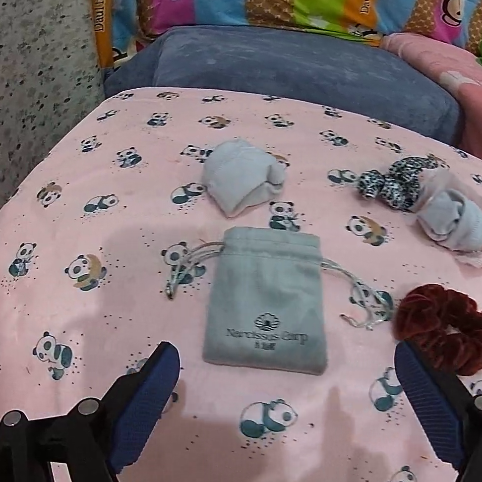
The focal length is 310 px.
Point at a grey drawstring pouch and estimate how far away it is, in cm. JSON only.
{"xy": [266, 302], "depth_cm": 19.0}
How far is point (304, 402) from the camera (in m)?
0.17
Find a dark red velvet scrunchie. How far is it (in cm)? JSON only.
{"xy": [445, 329], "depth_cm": 18.4}
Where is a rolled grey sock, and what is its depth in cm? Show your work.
Position in the image: (241, 178)
Edges: (213, 200), (268, 153)
Apparent size = √((268 - 213)² + (200 - 153)²) = 72 px
Physical size ≈ 5.7 cm
Depth = focal length · physical size / apparent size = 310 · 5.7 / 72 = 24.5 cm
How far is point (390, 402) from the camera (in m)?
0.17
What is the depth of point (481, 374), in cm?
18.8
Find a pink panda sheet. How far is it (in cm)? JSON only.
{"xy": [308, 455], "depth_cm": 14.7}
